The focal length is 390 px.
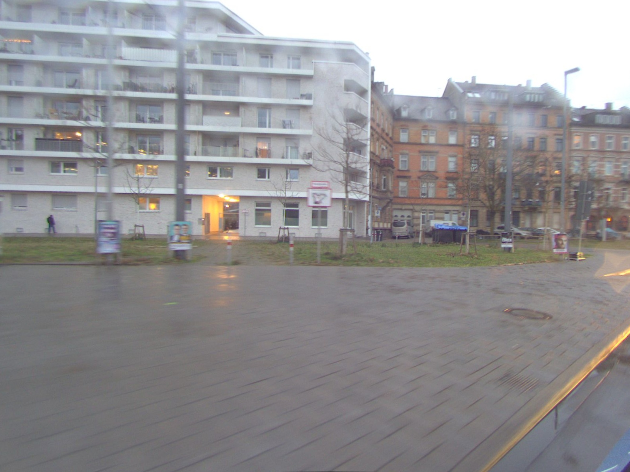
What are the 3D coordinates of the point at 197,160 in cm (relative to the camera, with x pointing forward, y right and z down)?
(3682, -1092, -681)

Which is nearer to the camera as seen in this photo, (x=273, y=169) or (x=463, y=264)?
(x=463, y=264)

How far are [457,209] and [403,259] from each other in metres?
43.4

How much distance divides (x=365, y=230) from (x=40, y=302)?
36.3 metres

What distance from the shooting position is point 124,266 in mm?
11009

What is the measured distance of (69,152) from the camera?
119 feet

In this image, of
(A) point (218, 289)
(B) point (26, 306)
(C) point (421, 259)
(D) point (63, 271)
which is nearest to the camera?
(B) point (26, 306)

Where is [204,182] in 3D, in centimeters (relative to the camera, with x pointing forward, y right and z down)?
(3737, -1040, -488)

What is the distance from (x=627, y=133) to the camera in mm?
55527

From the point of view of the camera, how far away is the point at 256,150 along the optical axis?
37.3 m

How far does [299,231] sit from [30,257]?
26.9 m

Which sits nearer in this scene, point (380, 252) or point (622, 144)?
point (380, 252)

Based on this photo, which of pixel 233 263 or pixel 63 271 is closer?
pixel 63 271

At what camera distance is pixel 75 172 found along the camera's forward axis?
37.0m

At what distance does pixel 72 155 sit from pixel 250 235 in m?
17.2

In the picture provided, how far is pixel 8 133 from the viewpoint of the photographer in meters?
36.6

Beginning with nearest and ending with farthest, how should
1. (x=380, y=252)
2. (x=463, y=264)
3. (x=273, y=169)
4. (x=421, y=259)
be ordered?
1. (x=463, y=264)
2. (x=421, y=259)
3. (x=380, y=252)
4. (x=273, y=169)

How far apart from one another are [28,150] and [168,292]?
37.8 meters

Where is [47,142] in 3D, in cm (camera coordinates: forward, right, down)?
(3607, -2400, -806)

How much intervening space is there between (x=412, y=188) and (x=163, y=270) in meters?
47.3

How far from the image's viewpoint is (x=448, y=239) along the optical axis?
30400mm

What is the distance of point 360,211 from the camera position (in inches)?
1643

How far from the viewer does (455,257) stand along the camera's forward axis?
16408 millimetres
